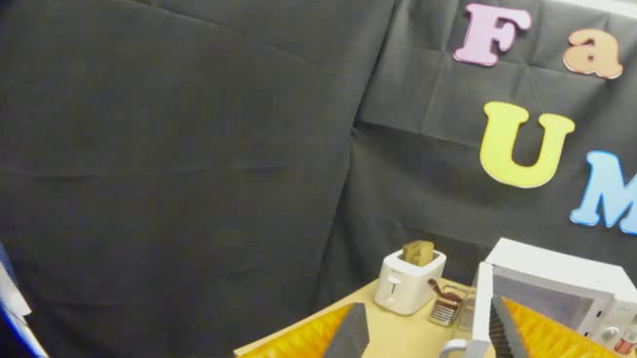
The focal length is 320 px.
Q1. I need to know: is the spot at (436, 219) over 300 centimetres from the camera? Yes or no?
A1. no

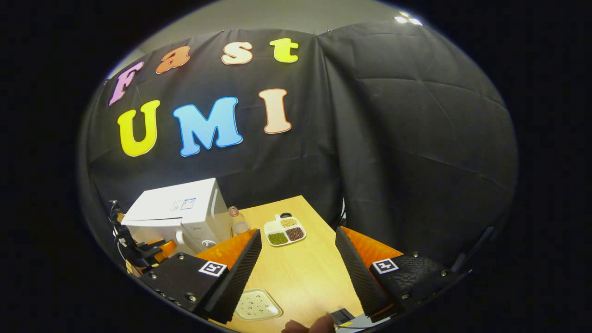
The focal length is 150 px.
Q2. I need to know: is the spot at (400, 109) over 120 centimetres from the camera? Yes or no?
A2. no

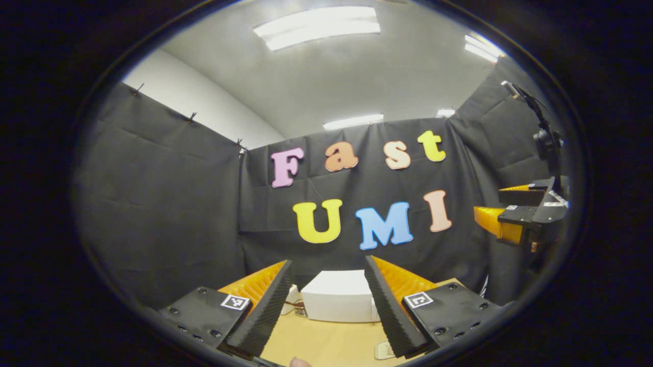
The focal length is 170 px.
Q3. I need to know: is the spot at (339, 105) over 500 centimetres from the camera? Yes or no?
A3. no

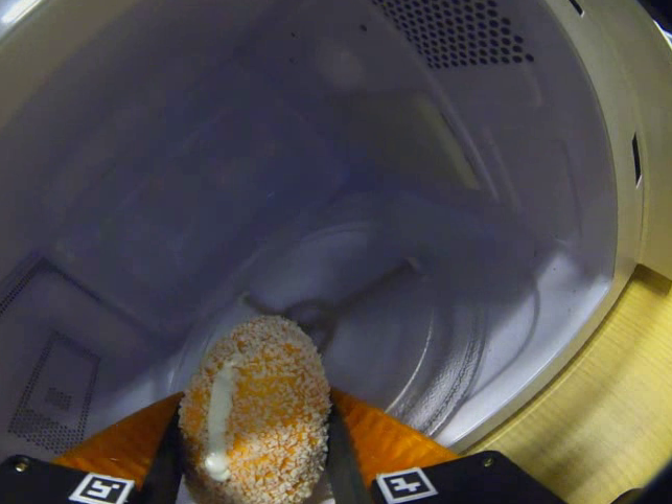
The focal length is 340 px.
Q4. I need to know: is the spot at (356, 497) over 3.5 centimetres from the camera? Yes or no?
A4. yes

